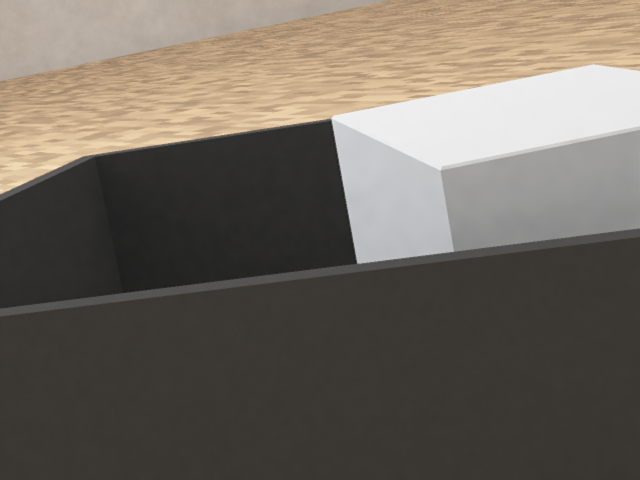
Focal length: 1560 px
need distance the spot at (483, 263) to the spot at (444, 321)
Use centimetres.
1.6 centimeters
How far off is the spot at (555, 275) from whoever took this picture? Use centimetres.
32.9 centimeters
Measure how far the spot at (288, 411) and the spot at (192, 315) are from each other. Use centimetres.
3.0 centimeters
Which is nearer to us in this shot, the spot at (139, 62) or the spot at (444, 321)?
the spot at (444, 321)
